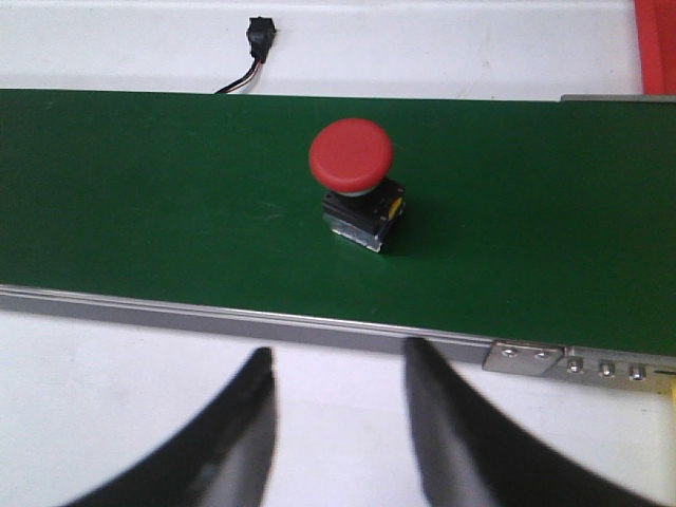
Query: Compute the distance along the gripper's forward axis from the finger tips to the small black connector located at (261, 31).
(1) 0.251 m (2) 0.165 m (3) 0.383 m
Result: 3
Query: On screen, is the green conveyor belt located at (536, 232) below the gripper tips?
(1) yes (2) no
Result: 2
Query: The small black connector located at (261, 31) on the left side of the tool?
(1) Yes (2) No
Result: 1
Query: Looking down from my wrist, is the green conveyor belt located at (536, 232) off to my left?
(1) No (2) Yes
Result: 1
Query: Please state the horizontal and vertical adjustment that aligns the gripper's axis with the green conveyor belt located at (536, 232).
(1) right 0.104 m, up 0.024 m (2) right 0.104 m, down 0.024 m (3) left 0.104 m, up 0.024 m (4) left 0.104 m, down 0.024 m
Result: 2
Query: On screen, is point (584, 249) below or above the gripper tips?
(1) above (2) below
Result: 1
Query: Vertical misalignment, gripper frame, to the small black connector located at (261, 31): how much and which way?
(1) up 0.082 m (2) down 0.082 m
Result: 1
